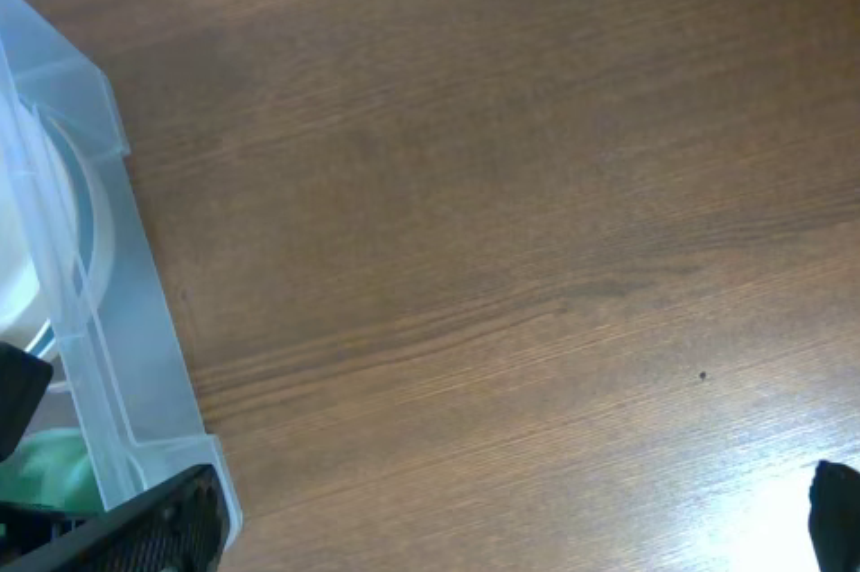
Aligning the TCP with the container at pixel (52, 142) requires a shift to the left.
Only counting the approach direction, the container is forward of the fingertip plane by 251 mm.
